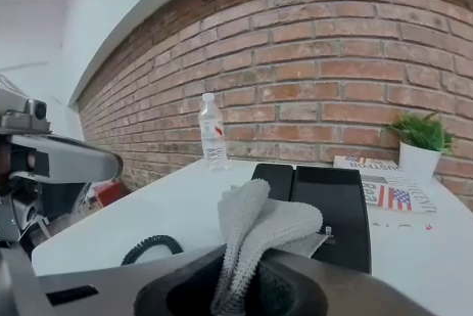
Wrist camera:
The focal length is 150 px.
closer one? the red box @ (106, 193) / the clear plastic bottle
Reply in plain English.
The clear plastic bottle, it seems.
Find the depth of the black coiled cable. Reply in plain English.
I'd say 18.5 cm.
